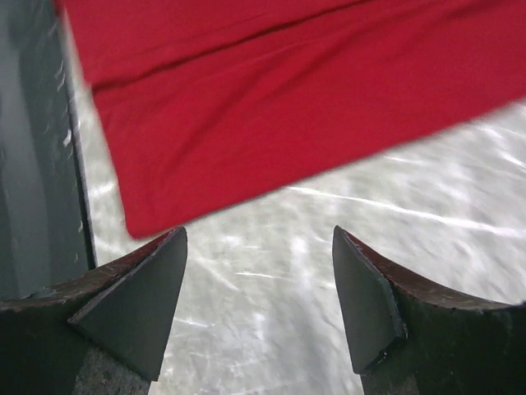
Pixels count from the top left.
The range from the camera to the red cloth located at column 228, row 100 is 10.8 inches.
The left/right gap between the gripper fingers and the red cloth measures 1.2 inches to the left.
